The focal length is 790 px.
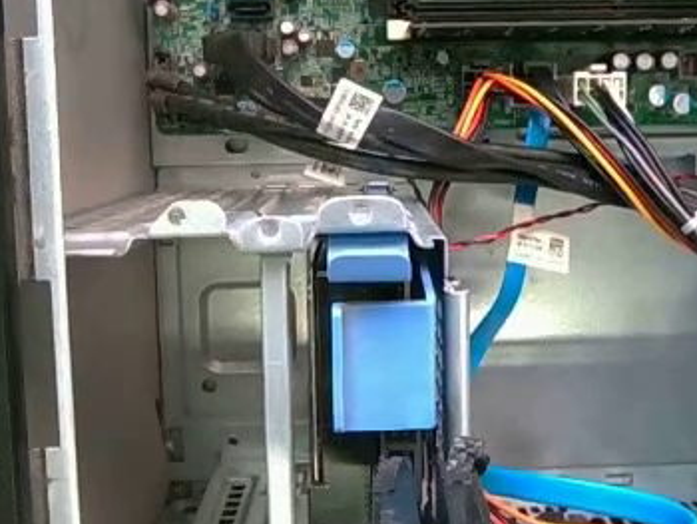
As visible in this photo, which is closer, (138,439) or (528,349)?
(138,439)

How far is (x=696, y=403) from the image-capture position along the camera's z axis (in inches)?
12.87

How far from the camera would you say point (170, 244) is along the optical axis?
1.024ft

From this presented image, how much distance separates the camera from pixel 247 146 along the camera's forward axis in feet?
0.987

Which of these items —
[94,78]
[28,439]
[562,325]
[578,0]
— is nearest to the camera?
[28,439]

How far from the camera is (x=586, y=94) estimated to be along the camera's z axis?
10.28 inches

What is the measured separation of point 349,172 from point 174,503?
14.8cm

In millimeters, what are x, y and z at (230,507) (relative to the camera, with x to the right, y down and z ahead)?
(-42, 87, 292)

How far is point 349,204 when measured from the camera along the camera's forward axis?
0.512 feet

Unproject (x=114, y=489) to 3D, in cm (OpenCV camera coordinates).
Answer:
(-7.0, 6.8, 24.7)

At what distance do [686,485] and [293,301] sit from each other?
9.19 inches

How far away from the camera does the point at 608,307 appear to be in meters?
0.320

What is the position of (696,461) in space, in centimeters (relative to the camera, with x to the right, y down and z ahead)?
(14.5, 8.3, 33.1)

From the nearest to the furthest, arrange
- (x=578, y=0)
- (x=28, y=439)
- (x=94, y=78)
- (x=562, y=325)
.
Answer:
1. (x=28, y=439)
2. (x=94, y=78)
3. (x=578, y=0)
4. (x=562, y=325)

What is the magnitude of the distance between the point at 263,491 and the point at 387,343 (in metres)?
0.162

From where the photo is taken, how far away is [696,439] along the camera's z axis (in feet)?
1.081

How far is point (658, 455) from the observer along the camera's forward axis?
33.1 cm

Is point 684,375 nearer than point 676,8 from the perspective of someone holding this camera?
No

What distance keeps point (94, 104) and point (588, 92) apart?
0.160 m

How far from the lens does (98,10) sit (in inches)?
9.11

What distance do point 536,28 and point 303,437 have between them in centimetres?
16.7

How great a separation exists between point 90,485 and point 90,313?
0.154 feet

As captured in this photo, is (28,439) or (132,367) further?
(132,367)
